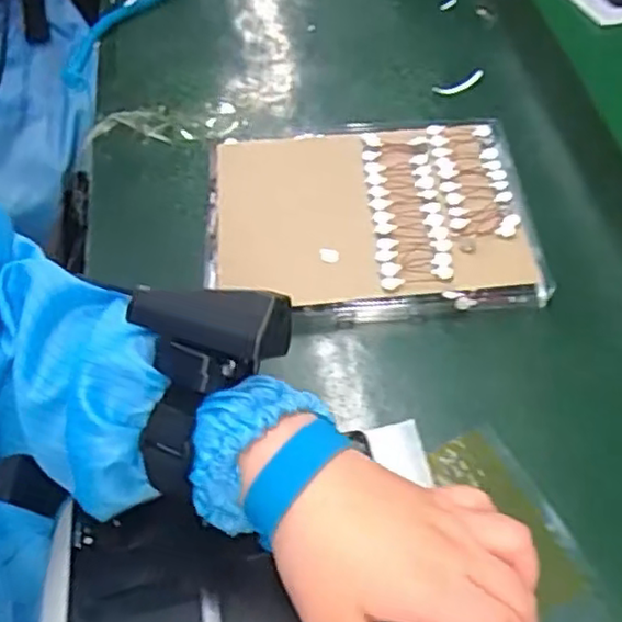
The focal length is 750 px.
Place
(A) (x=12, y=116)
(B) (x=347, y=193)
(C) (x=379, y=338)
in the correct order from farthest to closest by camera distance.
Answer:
(A) (x=12, y=116) → (B) (x=347, y=193) → (C) (x=379, y=338)

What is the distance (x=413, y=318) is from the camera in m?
0.467

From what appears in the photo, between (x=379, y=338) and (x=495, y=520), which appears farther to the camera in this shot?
(x=379, y=338)

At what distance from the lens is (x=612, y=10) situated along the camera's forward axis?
27.02 inches

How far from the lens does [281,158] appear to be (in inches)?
21.51

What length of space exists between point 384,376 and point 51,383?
0.189m

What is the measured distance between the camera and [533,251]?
19.28 inches

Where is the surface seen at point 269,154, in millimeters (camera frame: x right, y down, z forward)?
(-30, -116, 552)

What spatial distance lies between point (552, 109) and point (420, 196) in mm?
161

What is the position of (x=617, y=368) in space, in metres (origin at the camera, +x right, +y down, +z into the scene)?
(0.184, 0.034, 0.434)

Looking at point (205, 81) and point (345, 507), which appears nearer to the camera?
point (345, 507)

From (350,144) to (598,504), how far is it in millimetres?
304

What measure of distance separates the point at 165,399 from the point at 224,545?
0.089m

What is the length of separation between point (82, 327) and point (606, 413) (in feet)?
0.946

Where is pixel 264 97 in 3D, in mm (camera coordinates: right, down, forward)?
(-36, -173, 601)

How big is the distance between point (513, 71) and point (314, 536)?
1.482ft

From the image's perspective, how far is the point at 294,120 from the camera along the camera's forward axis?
584 millimetres

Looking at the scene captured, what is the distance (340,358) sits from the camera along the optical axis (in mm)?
456

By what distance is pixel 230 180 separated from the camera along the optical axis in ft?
1.767

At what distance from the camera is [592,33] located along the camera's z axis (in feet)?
2.179

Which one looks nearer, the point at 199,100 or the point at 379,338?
the point at 379,338

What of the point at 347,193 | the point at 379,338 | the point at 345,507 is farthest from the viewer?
the point at 347,193

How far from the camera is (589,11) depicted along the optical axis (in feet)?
2.280
